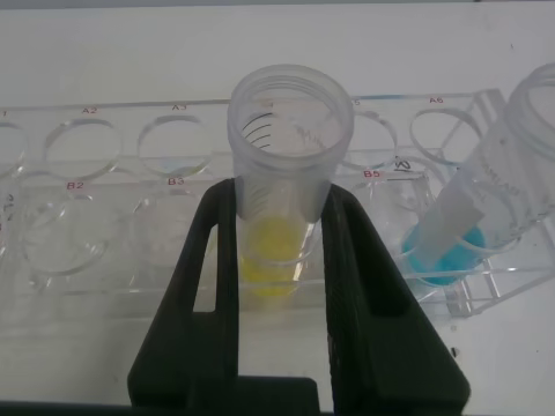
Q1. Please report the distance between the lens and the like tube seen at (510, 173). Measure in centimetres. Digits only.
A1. 10.9

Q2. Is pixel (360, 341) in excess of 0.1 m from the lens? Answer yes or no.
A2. no

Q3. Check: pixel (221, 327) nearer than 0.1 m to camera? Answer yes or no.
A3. yes

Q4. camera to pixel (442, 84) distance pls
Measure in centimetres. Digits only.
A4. 27.9

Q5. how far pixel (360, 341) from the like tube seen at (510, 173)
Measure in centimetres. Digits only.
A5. 6.8

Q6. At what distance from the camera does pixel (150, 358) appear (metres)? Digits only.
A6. 0.071

